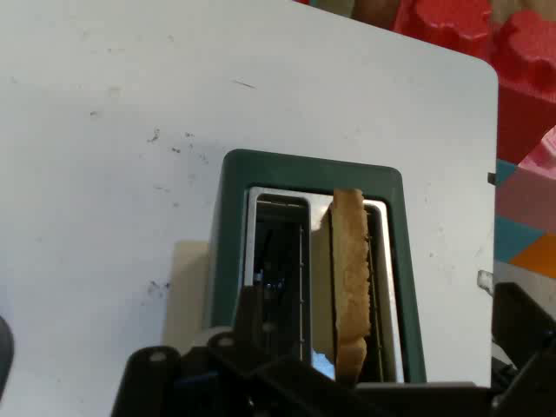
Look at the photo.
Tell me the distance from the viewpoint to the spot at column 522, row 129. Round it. 0.86 metres
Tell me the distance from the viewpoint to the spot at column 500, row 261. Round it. 1.18 metres
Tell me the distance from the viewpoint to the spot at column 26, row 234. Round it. 0.46 metres
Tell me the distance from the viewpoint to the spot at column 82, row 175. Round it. 0.50 metres
